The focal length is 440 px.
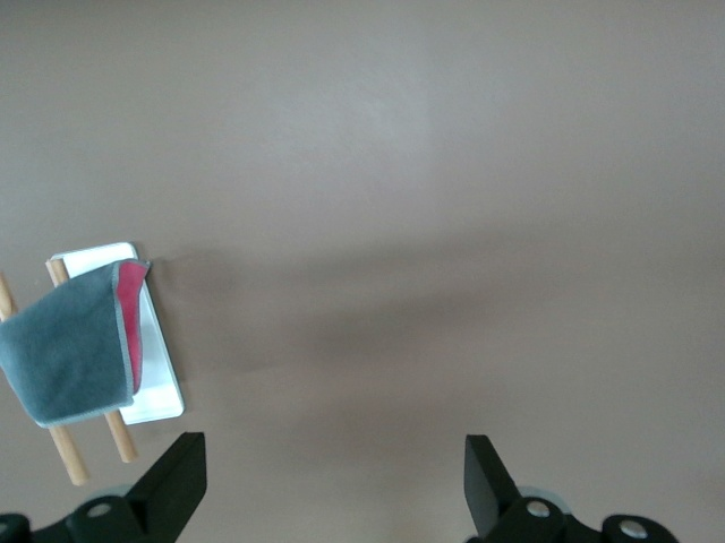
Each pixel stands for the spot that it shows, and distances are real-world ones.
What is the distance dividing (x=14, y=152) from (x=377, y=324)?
1.574 ft

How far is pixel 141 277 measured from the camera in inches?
20.02

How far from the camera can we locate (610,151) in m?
0.498

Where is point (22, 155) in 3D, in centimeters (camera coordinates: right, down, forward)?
(-40.8, -14.4, 51.6)

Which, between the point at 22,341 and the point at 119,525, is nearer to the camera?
the point at 119,525

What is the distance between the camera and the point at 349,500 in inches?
24.33

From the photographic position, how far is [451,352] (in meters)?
0.561

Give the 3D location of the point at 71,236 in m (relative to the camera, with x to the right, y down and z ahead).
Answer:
(-0.363, -0.049, 0.538)

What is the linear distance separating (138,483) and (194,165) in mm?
462

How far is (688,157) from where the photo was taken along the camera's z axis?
1.633ft

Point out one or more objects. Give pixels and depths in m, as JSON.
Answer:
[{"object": "rack", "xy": [121, 436], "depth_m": 0.486}, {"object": "towel", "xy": [69, 354], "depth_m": 0.439}]

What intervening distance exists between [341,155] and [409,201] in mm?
96

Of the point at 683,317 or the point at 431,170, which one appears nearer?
the point at 431,170

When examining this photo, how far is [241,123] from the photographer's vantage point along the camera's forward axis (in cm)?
50.1

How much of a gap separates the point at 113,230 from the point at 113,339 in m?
0.154

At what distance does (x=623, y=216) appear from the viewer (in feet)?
1.691

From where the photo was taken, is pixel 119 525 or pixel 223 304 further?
pixel 223 304

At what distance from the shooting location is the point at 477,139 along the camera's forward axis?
499 mm
